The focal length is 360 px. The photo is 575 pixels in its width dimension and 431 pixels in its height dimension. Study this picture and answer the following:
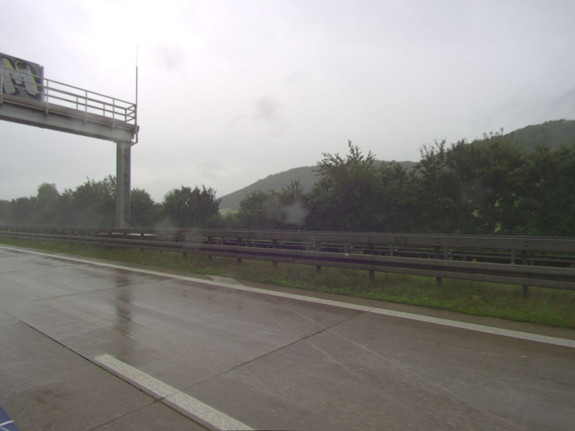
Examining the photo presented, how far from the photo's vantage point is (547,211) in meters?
26.2

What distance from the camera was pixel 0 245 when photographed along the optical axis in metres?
21.5

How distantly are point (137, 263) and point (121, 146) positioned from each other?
6.82 m

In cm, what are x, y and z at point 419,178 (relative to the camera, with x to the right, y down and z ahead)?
(1221, -333, 3429)

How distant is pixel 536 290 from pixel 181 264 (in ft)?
28.1

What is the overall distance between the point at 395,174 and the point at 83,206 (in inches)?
2364

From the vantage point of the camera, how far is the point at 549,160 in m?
25.4

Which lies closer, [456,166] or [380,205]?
[456,166]

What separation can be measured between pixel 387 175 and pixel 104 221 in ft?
173

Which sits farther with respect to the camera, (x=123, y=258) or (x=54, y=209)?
(x=54, y=209)

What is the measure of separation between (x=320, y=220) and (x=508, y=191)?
630 inches

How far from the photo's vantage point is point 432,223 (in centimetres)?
3290

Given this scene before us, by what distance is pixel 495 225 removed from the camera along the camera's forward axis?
29.0 m

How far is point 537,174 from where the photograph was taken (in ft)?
88.1

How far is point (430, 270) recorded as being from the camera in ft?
22.1

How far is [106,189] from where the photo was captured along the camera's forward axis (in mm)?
66274

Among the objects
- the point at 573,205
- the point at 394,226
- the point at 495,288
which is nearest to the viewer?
the point at 495,288

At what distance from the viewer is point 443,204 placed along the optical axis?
1176 inches

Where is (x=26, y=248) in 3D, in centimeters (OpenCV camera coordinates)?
(-1474, 182, 1918)

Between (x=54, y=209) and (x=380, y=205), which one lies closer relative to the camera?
(x=380, y=205)

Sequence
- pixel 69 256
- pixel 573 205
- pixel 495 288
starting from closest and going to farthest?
pixel 495 288 → pixel 69 256 → pixel 573 205

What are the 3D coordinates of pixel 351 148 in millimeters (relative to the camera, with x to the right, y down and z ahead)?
(5673, -5848, 32746)

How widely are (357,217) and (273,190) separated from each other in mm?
11435
